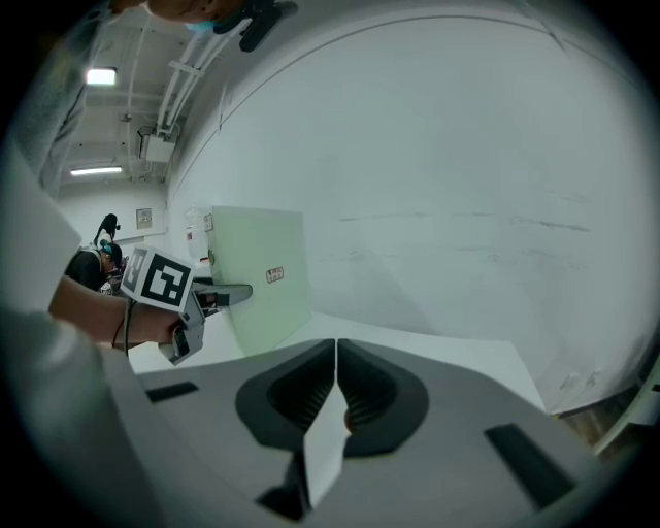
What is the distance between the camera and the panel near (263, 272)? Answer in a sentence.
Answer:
The photo places the panel near (263, 272) at a depth of 320 mm.
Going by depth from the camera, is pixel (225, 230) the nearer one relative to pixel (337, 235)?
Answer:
yes
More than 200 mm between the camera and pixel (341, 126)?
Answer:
yes
